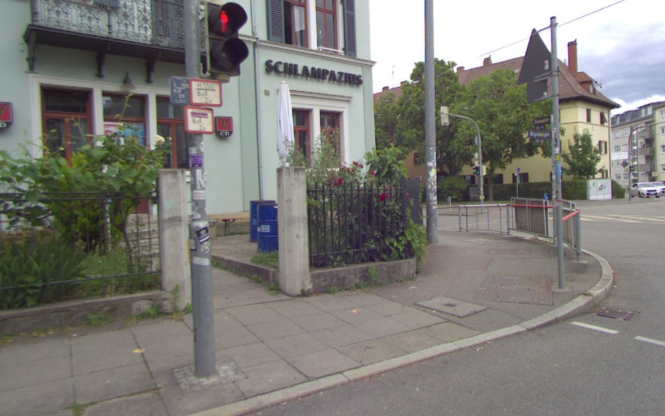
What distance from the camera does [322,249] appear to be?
6.68 meters

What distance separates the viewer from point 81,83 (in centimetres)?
948

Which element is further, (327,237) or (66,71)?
(66,71)

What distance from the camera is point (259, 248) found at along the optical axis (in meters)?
7.65

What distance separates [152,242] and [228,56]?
6.23 m

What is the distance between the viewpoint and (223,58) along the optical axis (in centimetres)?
353

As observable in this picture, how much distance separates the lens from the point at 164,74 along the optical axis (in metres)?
10.4

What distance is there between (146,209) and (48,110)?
270 centimetres

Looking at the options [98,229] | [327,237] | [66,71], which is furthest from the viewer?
[66,71]

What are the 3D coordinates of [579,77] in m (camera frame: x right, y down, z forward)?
(24.89, -12.59, 42.74)

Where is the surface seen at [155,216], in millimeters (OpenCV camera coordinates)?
(-3888, 161, 10210)

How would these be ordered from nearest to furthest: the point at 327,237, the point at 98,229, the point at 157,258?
1. the point at 327,237
2. the point at 98,229
3. the point at 157,258

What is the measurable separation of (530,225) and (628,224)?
636 centimetres

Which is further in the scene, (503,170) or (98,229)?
(503,170)

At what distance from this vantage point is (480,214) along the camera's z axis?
25.3 metres

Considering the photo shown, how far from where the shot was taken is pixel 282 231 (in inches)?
244

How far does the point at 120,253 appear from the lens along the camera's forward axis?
225 inches

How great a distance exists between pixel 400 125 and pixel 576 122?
1681 centimetres

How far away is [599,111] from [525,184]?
11482 mm

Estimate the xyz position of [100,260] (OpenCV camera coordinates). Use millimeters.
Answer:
(-3454, 749, 7027)

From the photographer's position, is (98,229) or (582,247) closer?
(98,229)

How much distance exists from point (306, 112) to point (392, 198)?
7061 mm

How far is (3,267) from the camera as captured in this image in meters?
4.63
